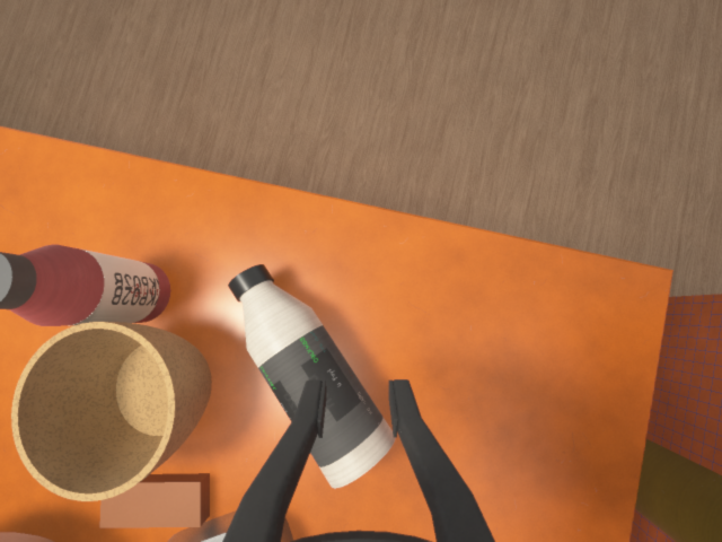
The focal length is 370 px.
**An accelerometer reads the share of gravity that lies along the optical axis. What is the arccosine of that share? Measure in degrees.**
8°

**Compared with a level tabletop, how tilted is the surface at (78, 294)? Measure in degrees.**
64°

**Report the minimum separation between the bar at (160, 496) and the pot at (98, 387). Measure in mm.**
23 millimetres

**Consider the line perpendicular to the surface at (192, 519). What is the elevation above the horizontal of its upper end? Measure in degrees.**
90°

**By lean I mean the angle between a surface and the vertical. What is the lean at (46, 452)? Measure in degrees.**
3°

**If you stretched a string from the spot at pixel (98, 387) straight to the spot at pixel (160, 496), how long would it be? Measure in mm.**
92 millimetres

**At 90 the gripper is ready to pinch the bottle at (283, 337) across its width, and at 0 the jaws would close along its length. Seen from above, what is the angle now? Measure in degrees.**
56°

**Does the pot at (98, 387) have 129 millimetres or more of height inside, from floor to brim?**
No

